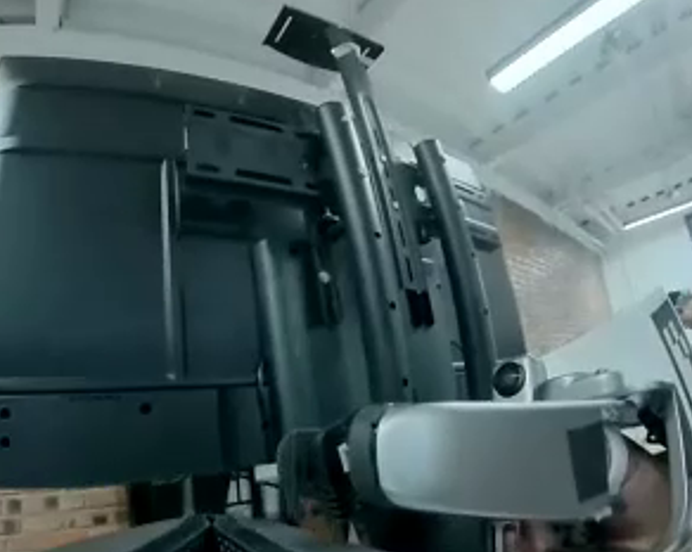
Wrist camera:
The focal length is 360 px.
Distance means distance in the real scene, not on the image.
the spot at pixel [475, 65] / the spot at pixel [105, 358] distance	2.614 m.
estimated 3D distance, the spot at pixel [273, 441] to the spot at pixel [152, 84]	0.597 m.
the spot at pixel [24, 223] depth value	0.317 m.
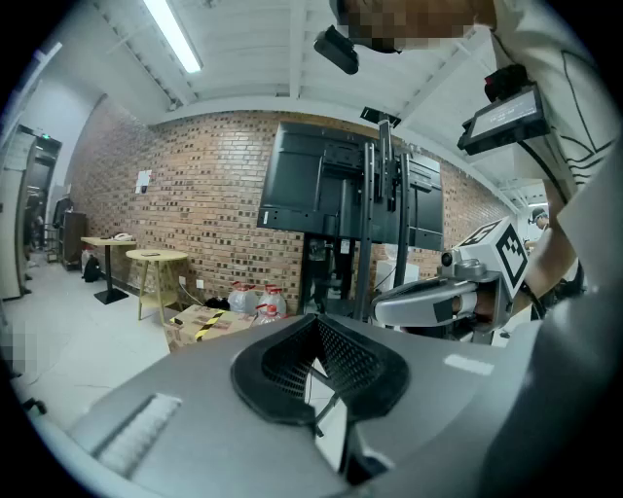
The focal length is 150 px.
the spot at pixel [345, 219] / the spot at pixel [297, 184] distance	0.301 m.
estimated 3D distance, the spot at pixel [264, 283] to the spot at pixel [202, 223]	0.885 m.
the spot at pixel [430, 269] depth value	1.670 m.
